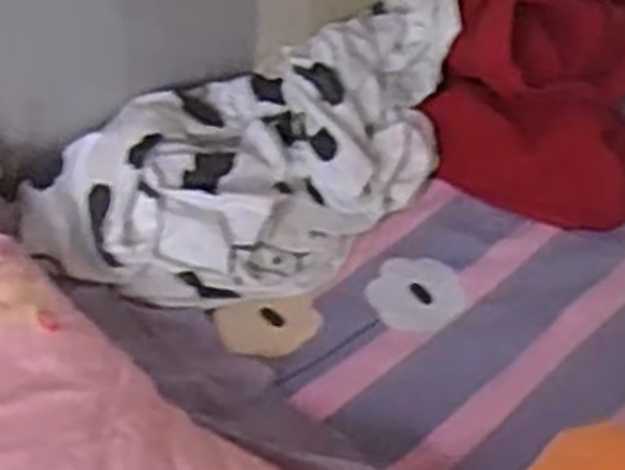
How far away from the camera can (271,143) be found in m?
1.006

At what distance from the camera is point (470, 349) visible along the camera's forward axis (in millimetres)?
963

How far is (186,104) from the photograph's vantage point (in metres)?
1.017

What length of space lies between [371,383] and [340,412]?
0.128 feet

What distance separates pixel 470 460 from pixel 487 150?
31.4 centimetres

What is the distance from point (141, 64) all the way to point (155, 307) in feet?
0.700

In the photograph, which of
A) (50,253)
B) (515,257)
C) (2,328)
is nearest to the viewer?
(2,328)

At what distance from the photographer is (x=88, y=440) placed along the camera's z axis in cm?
77.0

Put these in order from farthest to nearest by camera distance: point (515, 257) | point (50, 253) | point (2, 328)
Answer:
point (515, 257) → point (50, 253) → point (2, 328)

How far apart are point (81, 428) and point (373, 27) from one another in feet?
1.635

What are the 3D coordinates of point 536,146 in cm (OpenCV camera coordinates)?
(20.9, -8.2, 105.7)

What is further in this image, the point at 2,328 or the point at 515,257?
the point at 515,257

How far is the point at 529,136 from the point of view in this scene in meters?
1.060

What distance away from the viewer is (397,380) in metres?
0.941

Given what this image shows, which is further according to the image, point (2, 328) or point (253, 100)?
point (253, 100)

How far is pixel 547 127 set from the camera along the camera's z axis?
3.479 feet

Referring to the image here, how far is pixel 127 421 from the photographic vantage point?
0.785 metres

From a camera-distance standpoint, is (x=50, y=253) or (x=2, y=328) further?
(x=50, y=253)

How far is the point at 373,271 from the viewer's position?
0.992 metres

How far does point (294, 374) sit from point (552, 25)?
421mm

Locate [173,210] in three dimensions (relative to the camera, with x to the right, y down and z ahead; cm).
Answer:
(-11.7, -2.0, 94.9)

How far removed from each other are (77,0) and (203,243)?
22.1 cm

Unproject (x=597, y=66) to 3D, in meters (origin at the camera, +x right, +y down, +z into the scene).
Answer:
(0.278, -0.164, 1.110)
